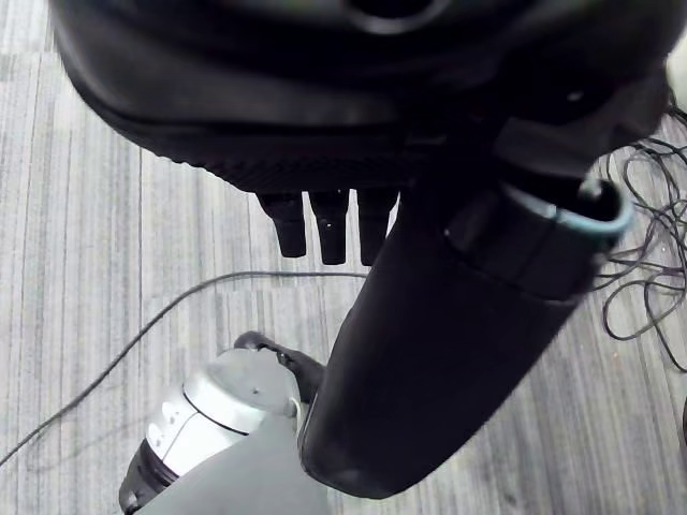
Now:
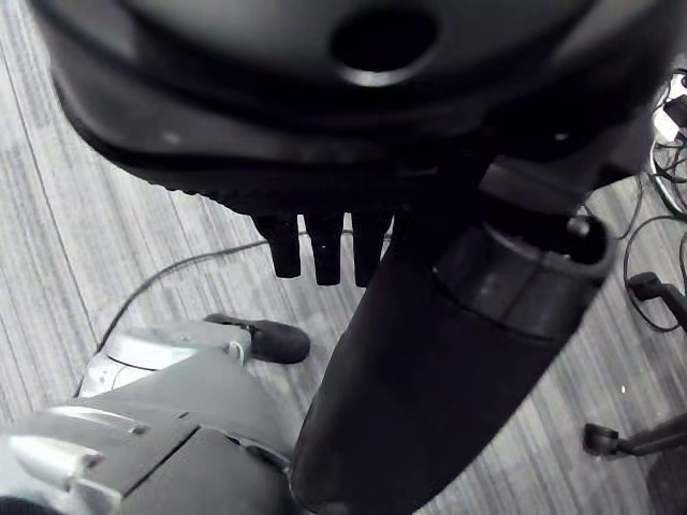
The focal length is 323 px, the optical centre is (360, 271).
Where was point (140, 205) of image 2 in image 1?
[219, 210]
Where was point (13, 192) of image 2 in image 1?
[113, 170]
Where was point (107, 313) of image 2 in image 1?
[158, 303]
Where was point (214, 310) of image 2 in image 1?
[254, 328]
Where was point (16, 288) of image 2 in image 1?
[86, 256]
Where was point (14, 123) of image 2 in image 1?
hidden
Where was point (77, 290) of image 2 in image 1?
[140, 273]
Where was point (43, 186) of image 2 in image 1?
[141, 172]
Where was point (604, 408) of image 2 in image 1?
out of view
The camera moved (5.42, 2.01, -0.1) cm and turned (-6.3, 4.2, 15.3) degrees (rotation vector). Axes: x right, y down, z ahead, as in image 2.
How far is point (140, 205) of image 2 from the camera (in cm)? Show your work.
Same point in image 1: (219, 210)
Lens distortion: small
Without the rotation = (219, 210) rotated by (6.3, -4.2, -15.3) degrees = (170, 215)
Shift in x = 170 - 140 = 30 px
Pixels from centre = 170 - 360 = -190 px
Depth = (focal length * move right - pixels from centre * move ahead) / shift = (323 * 5.42 - (-190) * (-0.1)) / 30 = (1750.66 - 19) / 30 = 1731.66 / 30 = 57.7 cm
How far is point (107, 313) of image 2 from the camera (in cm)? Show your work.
Same point in image 1: (158, 303)
Lens distortion: small
Without the rotation = (158, 303) rotated by (6.3, -4.2, -15.3) degrees = (139, 326)
Shift in x = 139 - 107 = 32 px
Pixels from centre = 139 - 360 = -221 px
Depth = (focal length * move right - pixels from centre * move ahead) / shift = (323 * 5.42 - (-221) * (-0.1)) / 32 = (1750.66 - 22.1) / 32 = 1728.56 / 32 = 54.0 cm
